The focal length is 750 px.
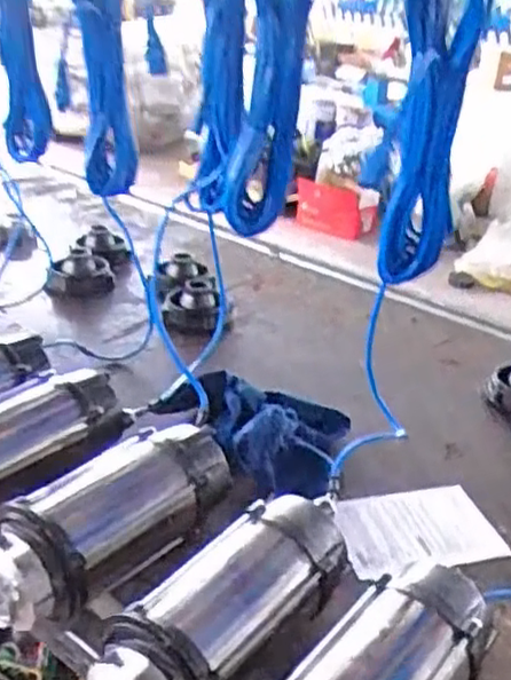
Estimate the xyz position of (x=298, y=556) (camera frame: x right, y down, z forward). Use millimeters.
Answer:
(45, 229, 791)

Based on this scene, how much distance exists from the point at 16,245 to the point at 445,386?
1112 millimetres

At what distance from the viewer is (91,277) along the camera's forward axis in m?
1.61

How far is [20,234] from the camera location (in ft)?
5.98

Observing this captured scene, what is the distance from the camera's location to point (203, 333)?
145.0cm

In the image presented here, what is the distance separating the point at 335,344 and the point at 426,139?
0.71 m

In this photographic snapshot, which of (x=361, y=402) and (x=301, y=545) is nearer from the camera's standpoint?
(x=301, y=545)

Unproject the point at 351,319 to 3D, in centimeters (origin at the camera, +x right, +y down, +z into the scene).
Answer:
(18.7, -3.9, 146.5)

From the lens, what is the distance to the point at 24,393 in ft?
3.26

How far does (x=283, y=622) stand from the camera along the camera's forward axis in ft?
2.49

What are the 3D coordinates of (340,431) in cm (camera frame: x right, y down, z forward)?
(13.2, 14.1, 115.9)

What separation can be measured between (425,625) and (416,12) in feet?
1.89

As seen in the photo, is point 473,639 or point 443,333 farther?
point 443,333

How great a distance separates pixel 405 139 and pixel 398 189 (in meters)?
0.08

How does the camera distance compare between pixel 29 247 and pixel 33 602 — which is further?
pixel 29 247

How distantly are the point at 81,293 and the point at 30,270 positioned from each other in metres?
0.20

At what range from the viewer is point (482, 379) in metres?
1.34

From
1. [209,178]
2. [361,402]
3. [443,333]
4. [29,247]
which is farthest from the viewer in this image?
[29,247]

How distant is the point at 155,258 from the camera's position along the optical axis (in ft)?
6.26

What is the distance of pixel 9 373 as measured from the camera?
3.512 ft

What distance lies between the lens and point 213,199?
105.8cm

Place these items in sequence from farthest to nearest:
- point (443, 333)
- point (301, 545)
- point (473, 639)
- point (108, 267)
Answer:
point (108, 267) → point (443, 333) → point (301, 545) → point (473, 639)

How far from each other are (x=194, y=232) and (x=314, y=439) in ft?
3.02
